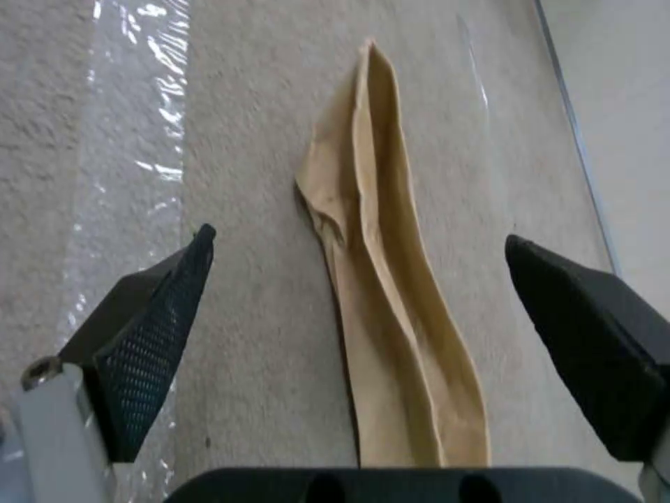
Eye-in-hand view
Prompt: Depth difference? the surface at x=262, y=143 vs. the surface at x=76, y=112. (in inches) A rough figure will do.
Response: 2 inches

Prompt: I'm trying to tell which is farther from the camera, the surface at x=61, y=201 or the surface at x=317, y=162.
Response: the surface at x=317, y=162

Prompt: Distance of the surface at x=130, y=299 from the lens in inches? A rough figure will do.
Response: 3 inches

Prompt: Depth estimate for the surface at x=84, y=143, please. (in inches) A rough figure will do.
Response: 6 inches

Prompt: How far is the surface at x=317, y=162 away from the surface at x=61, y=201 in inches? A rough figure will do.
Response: 5 inches

